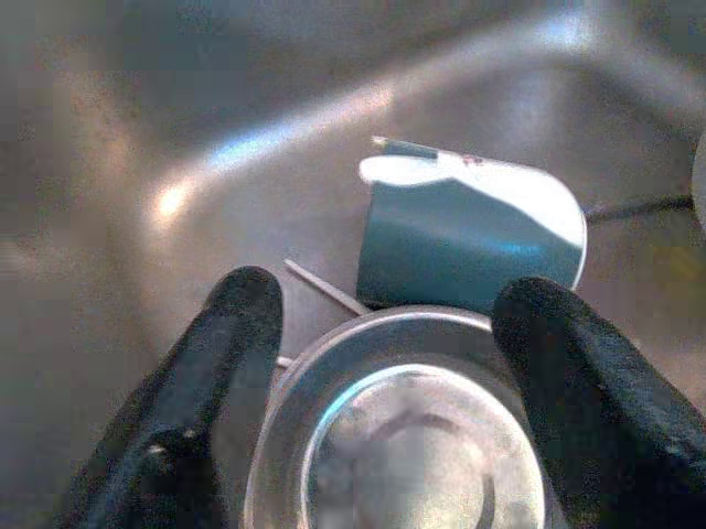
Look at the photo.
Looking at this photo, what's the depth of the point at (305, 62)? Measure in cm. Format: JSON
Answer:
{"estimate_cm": 24.9}
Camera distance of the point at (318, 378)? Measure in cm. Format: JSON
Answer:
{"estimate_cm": 18.0}
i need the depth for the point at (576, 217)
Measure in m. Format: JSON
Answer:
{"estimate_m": 0.188}
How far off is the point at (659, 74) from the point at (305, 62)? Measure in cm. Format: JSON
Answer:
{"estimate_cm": 24.3}
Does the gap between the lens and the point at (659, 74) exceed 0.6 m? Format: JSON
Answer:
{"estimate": false}
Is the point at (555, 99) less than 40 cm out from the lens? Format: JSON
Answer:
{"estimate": true}
